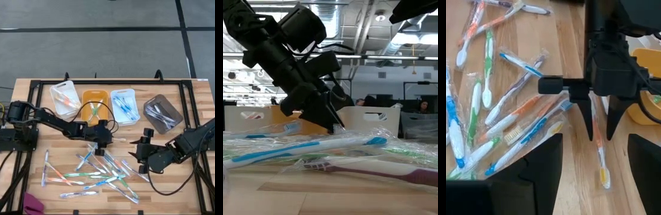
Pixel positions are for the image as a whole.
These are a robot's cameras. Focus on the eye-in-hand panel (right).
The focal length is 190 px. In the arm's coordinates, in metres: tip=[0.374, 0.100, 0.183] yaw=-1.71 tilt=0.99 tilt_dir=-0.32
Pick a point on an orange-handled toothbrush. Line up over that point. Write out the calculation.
Orange-handled toothbrush: at (602, 162)
Going straight down, the gripper lands at: (547, 199)
Error right in the picture ≈ 0.084 m
Error up in the picture ≈ 0.058 m
Picture right, in the arm's axes = (cos(yaw), sin(yaw)) = (cos(-1.71), sin(-1.71)) = (-0.139, -0.990)
Picture up, in the arm's axes = (-sin(yaw), cos(yaw)) = (0.990, -0.139)
Move = error right · picture right + error up · picture up = 0.084 · (-0.139, -0.990) + 0.058 · (0.990, -0.139) = (0.046, -0.091) m
New position = tip + move = (0.374, 0.100) + (0.046, -0.091) = (0.420, 0.009) m
Distance to move = √(0.046² + (-0.091)²) = 0.102 m
Lined up to begin with (within 0.02 m)? 0.102 ≥ 0.02, so no
